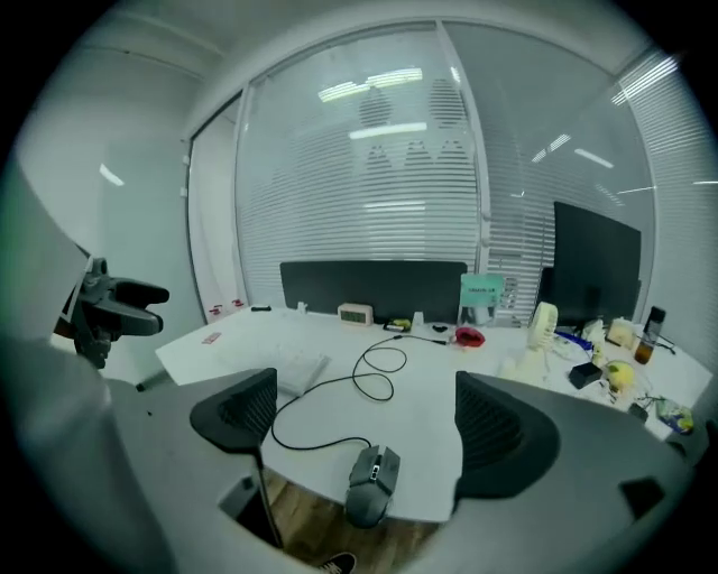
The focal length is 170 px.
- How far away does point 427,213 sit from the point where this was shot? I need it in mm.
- 608 mm
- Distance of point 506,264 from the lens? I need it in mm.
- 539 mm
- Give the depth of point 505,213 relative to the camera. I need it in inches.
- 20 in
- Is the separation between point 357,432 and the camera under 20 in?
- yes
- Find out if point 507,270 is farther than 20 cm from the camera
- yes
